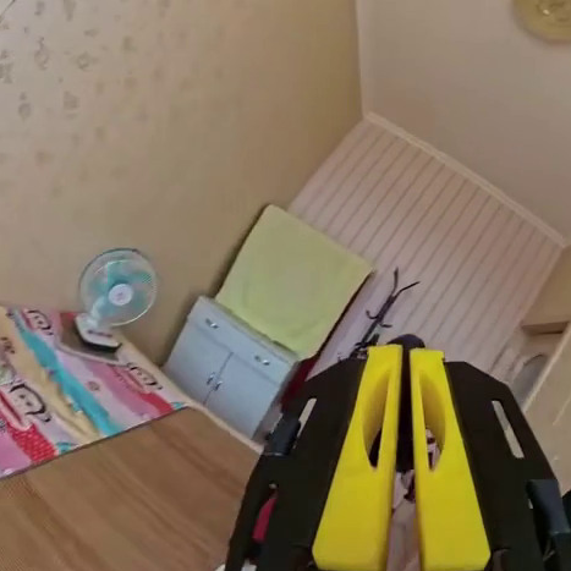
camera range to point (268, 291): 276.5cm.
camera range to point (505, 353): 247.8cm.
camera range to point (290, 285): 273.5cm.
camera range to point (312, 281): 269.9cm.
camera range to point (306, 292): 269.7cm.
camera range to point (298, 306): 269.1cm.
